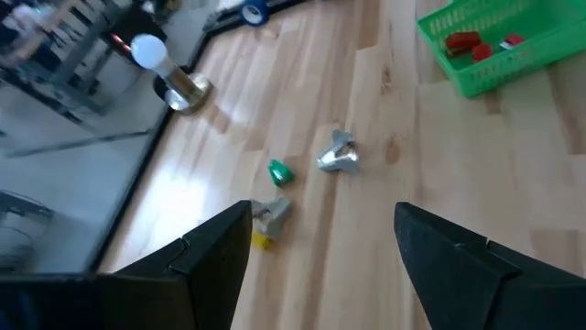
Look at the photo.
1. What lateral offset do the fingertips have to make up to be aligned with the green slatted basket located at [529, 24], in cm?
26.7 centimeters right.
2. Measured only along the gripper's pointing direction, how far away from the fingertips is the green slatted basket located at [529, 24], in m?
~0.289 meters.
